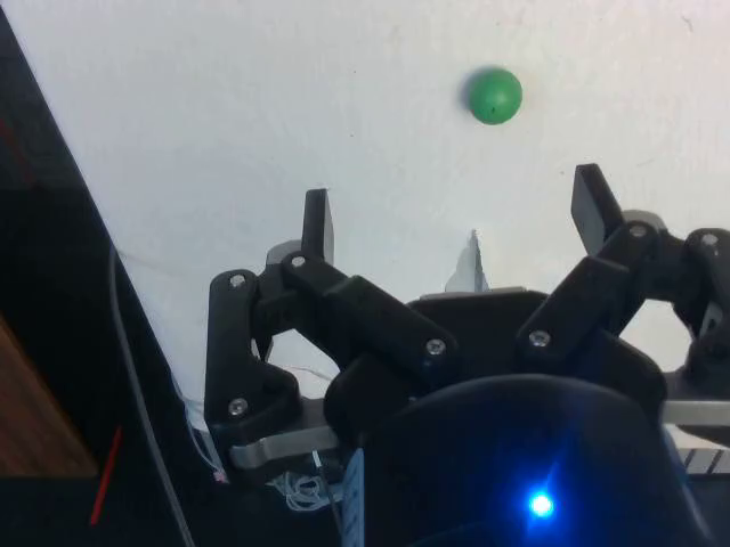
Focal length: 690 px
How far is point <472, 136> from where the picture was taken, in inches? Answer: 24.3in
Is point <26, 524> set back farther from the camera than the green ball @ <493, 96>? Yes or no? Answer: yes
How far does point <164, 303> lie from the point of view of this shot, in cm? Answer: 78.8cm
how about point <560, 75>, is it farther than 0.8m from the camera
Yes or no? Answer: no
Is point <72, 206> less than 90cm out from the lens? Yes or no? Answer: no
